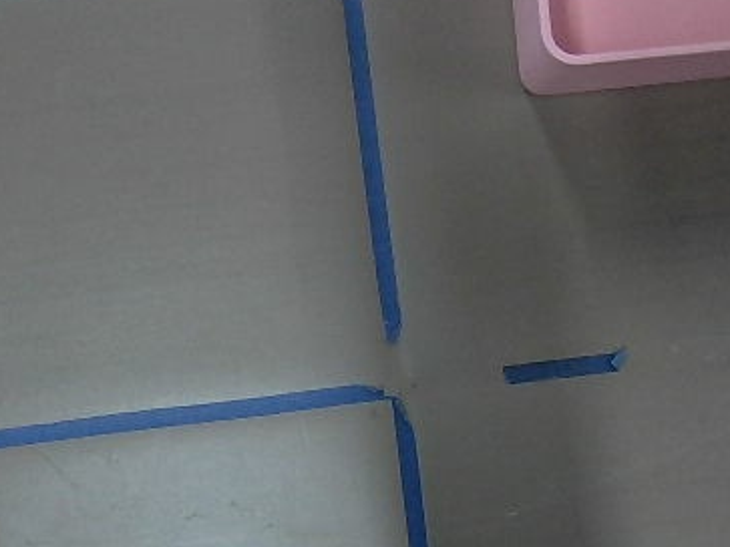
Query: Report the depth value at the spot at pixel (375, 133).
Result: 0.500 m
Query: How far are the spot at pixel (266, 322) and the spot at pixel (375, 133) from each other?
Result: 0.116 m
Query: What's the distance between the spot at pixel (188, 175) and the spot at pixel (181, 425)?
Result: 0.133 m
Query: Would the spot at pixel (513, 469) be more than 0.29 m from the camera in this shot?
Result: yes
Query: Between the spot at pixel (340, 125) and the spot at pixel (513, 469), how far is it?
Result: 0.205 m
